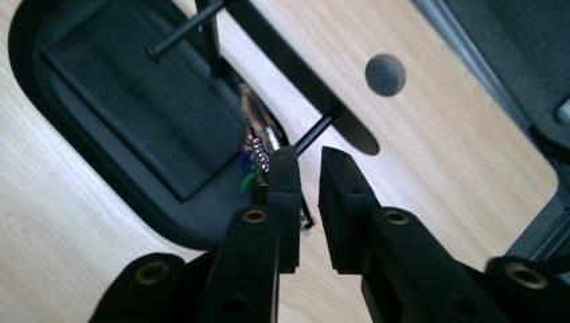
- the surface at (295, 15) depth from viewpoint (meters): 0.316
- the surface at (309, 14) depth value (meters): 0.318
- closer: the surface at (39, 94) or the surface at (490, 73): surface at (39, 94)
